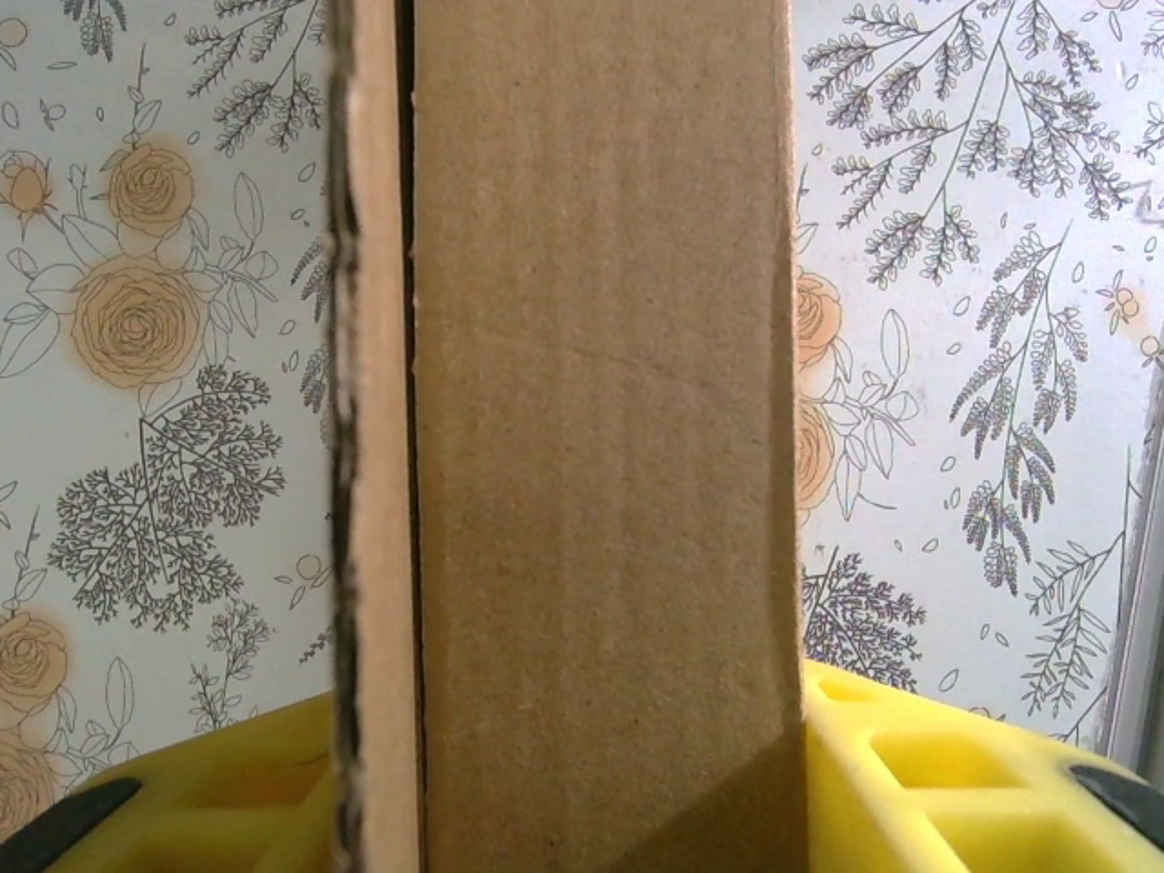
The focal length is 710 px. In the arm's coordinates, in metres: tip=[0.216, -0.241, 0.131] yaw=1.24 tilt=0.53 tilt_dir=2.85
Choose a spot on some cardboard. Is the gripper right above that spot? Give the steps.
Cardboard: at (604, 195)
Where the gripper would land: (601, 696)
Error right in the image ≈ 0.002 m
Error up in the image ≈ 0.056 m
Image right, in the arm's axes = (cos(yaw), sin(yaw)) = (cos(1.24), sin(1.24)) = (0.325, 0.946)
Image up, in the arm's axes = (-sin(yaw), cos(yaw)) = (-0.946, 0.325)
Move = error right · image right + error up · image up = 0.002 · (0.325, 0.946) + 0.056 · (-0.946, 0.325) = (-0.052, 0.020) m
New position = tip + move = (0.216, -0.241) + (-0.052, 0.020) = (0.164, -0.221) m
Distance to move = √((-0.052)² + 0.020²) = 0.056 m
Lined up (within 0.02 m)? 0.056 ≥ 0.02, so no
